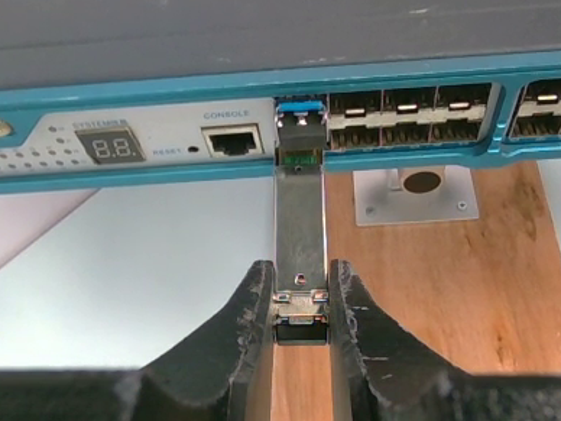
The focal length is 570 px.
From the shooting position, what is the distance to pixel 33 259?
50.3cm

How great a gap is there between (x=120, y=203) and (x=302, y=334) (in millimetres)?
418

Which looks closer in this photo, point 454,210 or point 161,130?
point 161,130

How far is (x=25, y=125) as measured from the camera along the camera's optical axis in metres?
0.16

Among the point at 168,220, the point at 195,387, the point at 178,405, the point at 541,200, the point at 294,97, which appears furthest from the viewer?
the point at 168,220

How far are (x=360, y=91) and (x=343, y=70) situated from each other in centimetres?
1.2

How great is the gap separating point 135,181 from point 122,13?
0.05 metres

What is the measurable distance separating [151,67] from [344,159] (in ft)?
0.20

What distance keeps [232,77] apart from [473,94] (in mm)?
65

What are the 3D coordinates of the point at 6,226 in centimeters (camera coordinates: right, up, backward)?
(-23.9, -1.4, -50.4)

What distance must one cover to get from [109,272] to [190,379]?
1.417ft

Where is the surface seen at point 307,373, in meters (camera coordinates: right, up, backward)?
(0.019, -0.118, -0.406)

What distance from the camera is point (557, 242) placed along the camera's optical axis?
0.43m

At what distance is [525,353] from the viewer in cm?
38.7

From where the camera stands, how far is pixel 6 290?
49.0 cm

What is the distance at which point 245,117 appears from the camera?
160 mm

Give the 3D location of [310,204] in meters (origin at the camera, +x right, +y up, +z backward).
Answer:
(0.008, 0.002, -0.152)

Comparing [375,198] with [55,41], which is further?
[375,198]

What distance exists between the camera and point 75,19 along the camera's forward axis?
0.544ft

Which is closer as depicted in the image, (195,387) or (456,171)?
(195,387)

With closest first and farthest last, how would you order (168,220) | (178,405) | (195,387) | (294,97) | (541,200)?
1. (178,405)
2. (195,387)
3. (294,97)
4. (541,200)
5. (168,220)

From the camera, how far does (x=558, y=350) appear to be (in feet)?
1.27

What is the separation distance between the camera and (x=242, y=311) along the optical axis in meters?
0.11
